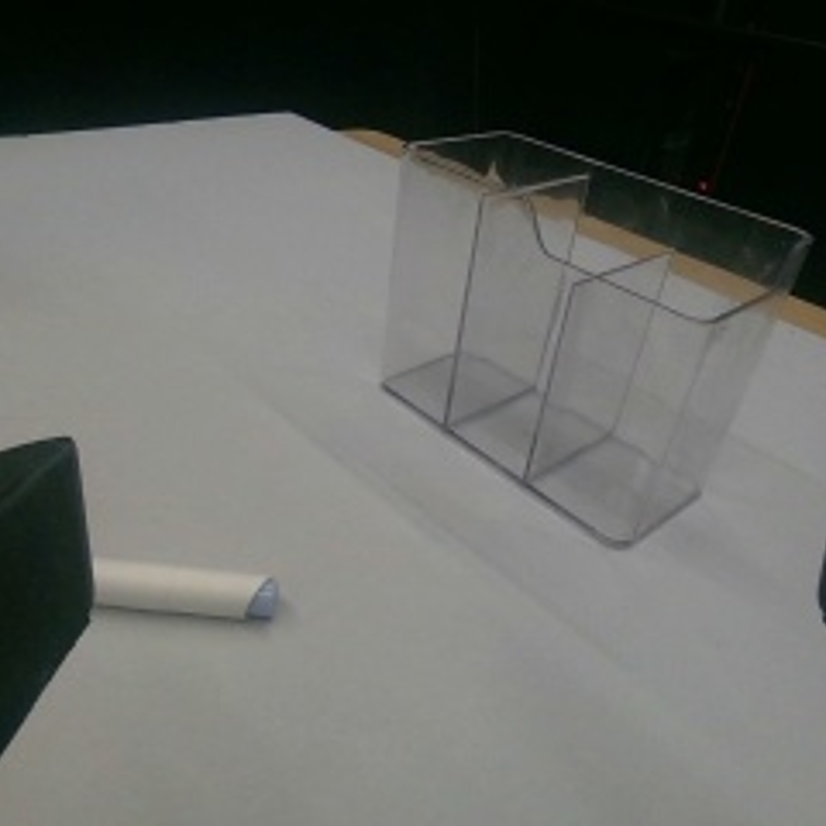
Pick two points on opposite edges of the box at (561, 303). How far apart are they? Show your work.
Physical size ≈ 11.5 cm
Endpoints: (492, 461), (620, 171)
Apparent size = √((620 - 492)² + (461 - 171)²) = 317 px
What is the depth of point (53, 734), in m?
0.17
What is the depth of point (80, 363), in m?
0.32
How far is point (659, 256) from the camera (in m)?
0.26
